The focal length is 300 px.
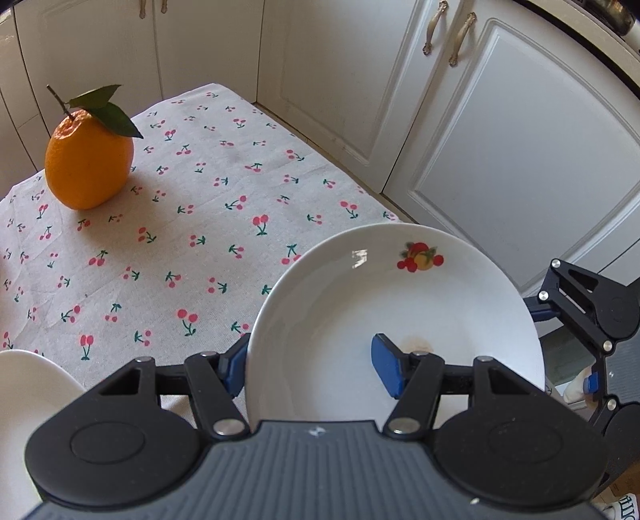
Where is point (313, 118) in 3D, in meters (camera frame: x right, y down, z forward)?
(-0.013, -0.497, 0.893)

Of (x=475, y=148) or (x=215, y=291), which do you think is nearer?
(x=215, y=291)

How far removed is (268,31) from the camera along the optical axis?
0.759m

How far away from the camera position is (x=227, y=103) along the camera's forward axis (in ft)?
0.962

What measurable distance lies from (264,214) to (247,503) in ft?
0.652

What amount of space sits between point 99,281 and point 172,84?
2.854 feet

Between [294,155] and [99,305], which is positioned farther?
[294,155]

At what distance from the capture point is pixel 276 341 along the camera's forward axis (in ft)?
0.456

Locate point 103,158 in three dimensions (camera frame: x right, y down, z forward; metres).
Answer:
(-0.155, -0.080, 0.165)

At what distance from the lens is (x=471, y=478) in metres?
0.041

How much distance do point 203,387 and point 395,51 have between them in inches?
29.29

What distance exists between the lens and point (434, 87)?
21.50 inches

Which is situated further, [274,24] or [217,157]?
[274,24]

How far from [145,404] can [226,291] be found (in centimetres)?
12.5

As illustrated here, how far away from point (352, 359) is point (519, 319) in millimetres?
110

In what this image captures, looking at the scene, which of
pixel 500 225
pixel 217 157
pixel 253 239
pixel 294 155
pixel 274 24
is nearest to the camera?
pixel 253 239

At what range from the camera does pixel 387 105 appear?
26.16 inches

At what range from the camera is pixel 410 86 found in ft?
1.898

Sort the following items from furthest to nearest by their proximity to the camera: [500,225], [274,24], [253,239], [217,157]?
[274,24], [500,225], [217,157], [253,239]

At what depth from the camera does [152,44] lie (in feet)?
1.849

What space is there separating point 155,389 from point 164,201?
0.179 metres

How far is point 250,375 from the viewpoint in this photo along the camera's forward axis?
0.121 metres

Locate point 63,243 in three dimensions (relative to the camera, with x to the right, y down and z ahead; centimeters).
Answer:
(-20.4, -2.1, 17.6)
